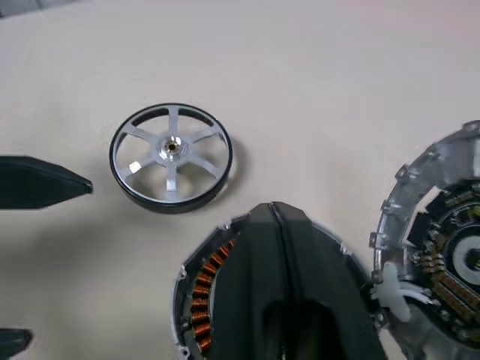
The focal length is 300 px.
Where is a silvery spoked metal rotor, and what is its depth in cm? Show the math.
Location: (172, 150)
Opposite edges: (109, 158), (232, 158)
Size in the image = 232 - 109 = 123 px
Actual size ≈ 8.1 cm
Distance from the camera = focal length × actual size / size in the image = 300 × 8.1 / 123 = 19.8 cm
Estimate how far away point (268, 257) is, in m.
0.067
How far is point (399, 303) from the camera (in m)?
0.119
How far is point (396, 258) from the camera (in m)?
0.128
